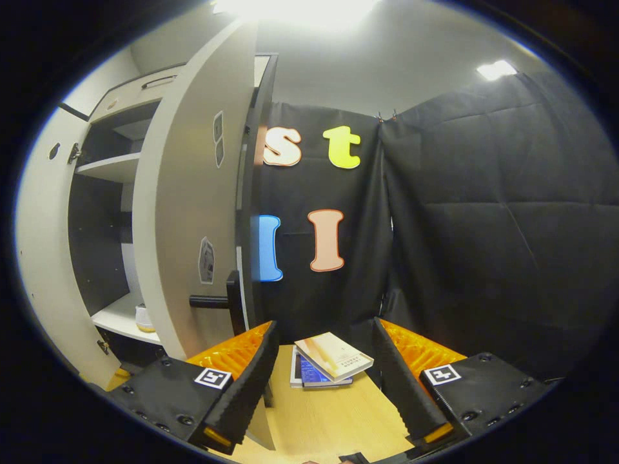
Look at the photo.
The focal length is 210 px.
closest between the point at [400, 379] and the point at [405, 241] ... The point at [400, 379]
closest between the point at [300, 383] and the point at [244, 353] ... The point at [244, 353]
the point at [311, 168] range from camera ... 89 centimeters
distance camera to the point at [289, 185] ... 85 centimeters
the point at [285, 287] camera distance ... 82 centimeters
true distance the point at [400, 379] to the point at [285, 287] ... 78 centimeters
